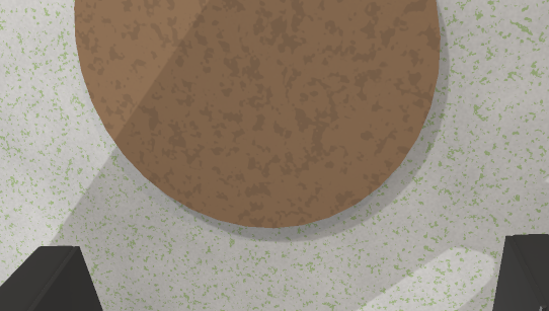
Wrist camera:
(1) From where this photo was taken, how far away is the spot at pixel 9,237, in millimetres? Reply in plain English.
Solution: Looks like 164 mm.
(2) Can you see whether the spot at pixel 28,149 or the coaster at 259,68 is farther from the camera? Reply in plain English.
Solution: The spot at pixel 28,149, it's more distant.
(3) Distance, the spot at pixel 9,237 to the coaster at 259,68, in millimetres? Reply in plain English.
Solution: Roughly 101 mm in a straight line.
